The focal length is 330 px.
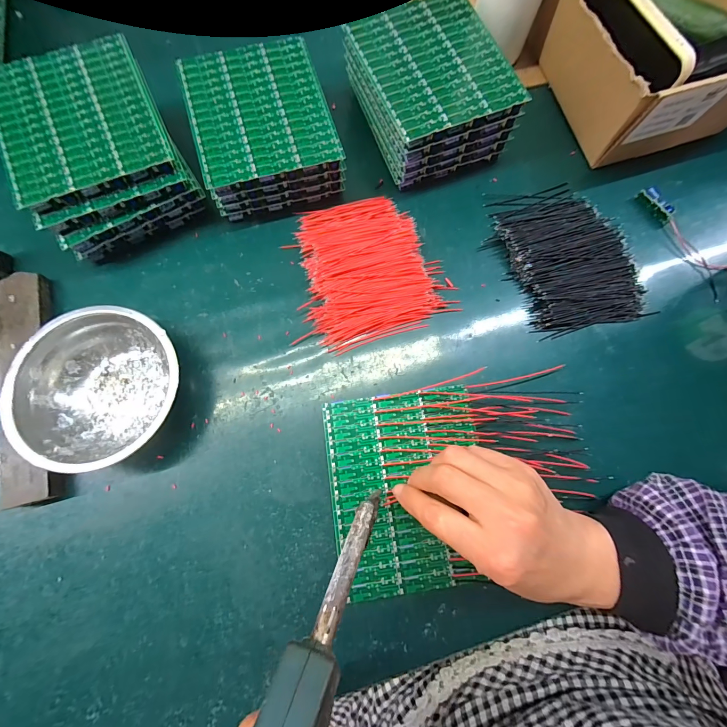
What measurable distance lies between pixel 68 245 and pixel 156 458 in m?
0.20

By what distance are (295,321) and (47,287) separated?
0.23 meters

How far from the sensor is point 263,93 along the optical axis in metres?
0.31

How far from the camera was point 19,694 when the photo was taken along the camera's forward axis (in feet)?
0.79

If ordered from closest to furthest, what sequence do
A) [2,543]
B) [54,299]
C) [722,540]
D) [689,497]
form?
[722,540]
[689,497]
[2,543]
[54,299]

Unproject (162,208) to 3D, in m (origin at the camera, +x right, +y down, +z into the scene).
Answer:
(-0.185, -0.143, 0.305)

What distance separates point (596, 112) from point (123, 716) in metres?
0.65

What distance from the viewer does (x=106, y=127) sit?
282mm

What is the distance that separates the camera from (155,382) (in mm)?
300

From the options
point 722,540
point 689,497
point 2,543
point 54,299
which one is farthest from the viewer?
point 54,299

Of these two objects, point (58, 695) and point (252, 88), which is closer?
point (58, 695)

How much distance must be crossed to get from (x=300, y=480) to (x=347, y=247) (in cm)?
21.6

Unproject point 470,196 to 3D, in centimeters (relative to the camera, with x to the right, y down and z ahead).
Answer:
(11.3, -17.5, 34.9)

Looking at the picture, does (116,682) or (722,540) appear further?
(116,682)

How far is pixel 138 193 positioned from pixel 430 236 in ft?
0.88

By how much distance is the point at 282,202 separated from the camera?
1.099 ft

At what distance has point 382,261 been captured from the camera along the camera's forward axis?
12.36 inches

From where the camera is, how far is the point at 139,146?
280 millimetres

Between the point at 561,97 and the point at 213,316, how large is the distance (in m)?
0.45

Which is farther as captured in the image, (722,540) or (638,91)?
(638,91)

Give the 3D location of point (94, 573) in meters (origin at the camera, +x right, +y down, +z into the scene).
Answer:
(-0.210, 0.164, 0.259)

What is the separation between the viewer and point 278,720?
146mm

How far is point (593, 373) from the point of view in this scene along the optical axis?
12.06 inches
